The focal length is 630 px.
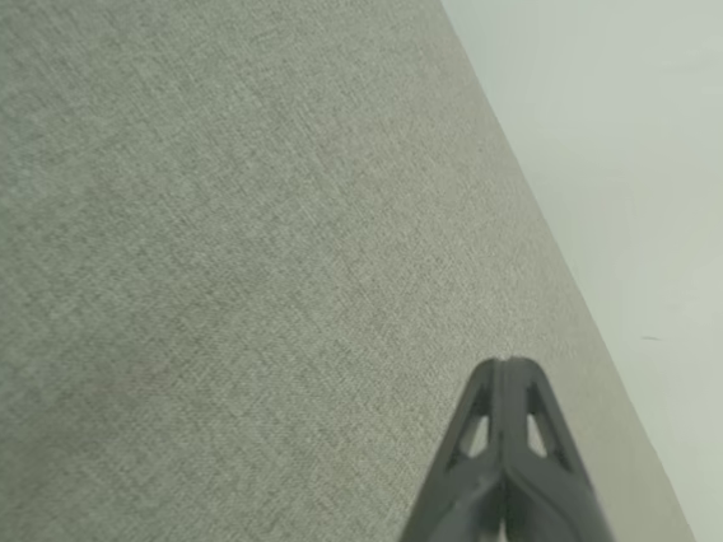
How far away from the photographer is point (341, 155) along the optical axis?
8.75 inches

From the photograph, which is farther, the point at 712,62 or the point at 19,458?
the point at 712,62

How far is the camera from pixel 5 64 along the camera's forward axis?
0.475 feet

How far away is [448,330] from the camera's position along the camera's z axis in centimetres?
24.3

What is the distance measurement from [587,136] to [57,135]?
505 mm

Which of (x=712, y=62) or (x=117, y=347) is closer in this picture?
(x=117, y=347)

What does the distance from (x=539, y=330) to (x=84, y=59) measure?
0.225 m

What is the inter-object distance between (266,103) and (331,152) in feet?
0.089

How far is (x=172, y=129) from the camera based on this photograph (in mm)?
173

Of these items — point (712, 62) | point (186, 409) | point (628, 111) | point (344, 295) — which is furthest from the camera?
point (628, 111)

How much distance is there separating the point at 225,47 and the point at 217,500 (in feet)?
0.417

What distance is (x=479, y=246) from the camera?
0.923ft

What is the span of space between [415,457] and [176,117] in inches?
5.00

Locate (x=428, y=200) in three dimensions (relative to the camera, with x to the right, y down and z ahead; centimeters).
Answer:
(2.7, -2.9, 25.8)

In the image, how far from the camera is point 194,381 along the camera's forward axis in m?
0.157

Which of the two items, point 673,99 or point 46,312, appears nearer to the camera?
point 46,312

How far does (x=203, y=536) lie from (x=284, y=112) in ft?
0.414

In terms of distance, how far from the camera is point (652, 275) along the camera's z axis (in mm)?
605

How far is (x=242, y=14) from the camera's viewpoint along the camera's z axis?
205 millimetres

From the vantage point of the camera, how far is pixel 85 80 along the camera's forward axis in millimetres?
158

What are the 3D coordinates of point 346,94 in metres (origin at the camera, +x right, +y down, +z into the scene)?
(-0.005, -0.064, 0.235)

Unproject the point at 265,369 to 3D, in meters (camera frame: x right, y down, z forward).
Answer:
(-0.025, 0.027, 0.173)

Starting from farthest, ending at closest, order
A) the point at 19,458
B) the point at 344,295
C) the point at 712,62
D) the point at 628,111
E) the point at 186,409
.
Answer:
the point at 628,111 → the point at 712,62 → the point at 344,295 → the point at 186,409 → the point at 19,458
